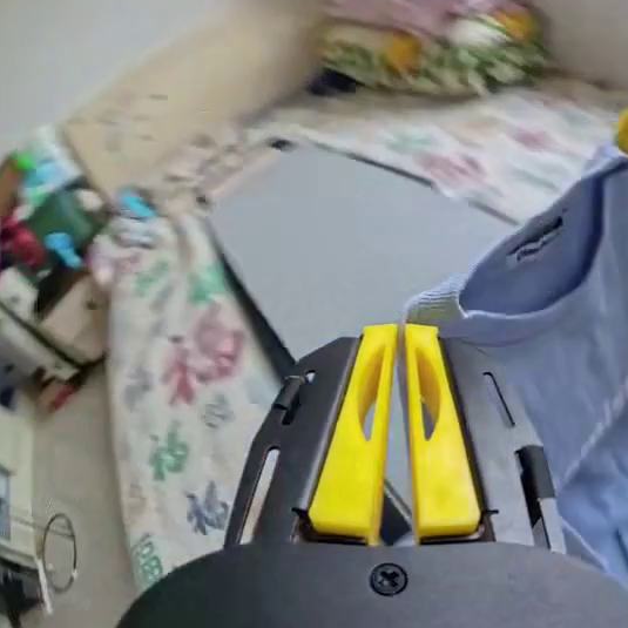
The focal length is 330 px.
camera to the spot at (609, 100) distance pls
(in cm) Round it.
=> Close to 106 centimetres.
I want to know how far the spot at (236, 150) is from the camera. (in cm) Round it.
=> 226 centimetres from the camera.
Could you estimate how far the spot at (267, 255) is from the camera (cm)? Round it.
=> The spot at (267, 255) sits about 116 centimetres away.
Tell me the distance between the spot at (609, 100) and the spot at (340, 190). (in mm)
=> It comes to 1601 millimetres.
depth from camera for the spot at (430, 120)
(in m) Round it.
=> Roughly 1.44 metres from the viewpoint.
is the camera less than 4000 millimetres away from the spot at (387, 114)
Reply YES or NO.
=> YES
